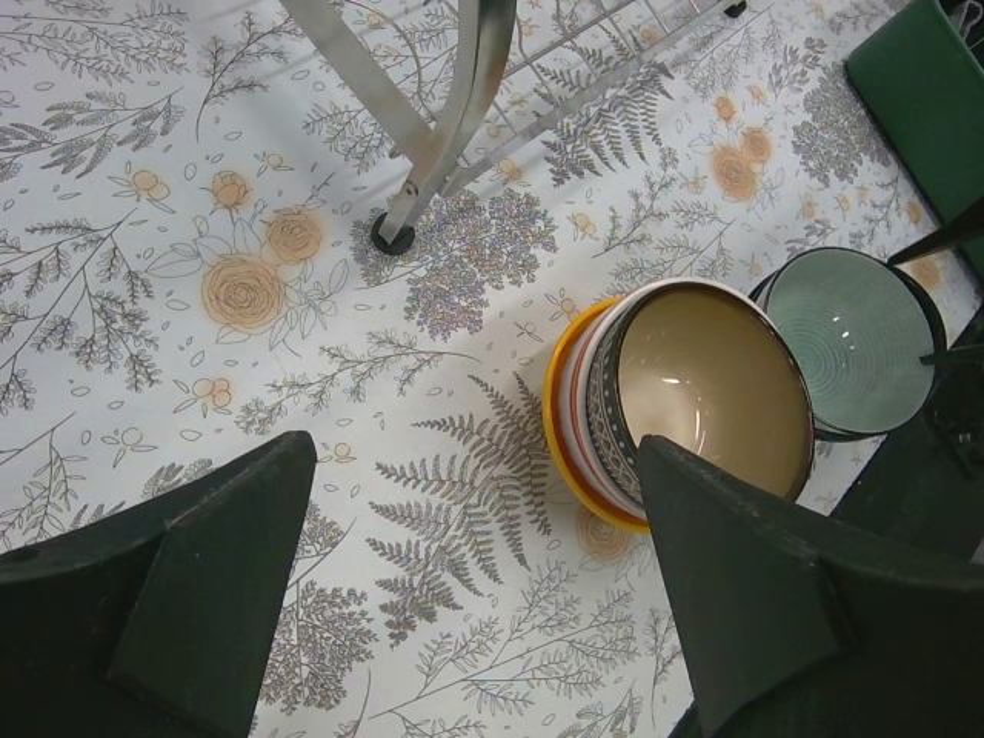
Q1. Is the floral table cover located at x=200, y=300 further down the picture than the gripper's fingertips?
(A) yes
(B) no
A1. (B) no

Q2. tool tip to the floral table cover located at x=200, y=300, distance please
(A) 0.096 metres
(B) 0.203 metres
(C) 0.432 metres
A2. (B) 0.203 metres

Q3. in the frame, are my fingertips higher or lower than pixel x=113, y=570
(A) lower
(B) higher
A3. (B) higher

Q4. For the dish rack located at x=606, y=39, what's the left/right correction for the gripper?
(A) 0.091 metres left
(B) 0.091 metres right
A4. (B) 0.091 metres right

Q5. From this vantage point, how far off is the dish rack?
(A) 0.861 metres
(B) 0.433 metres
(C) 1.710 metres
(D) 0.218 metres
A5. (B) 0.433 metres

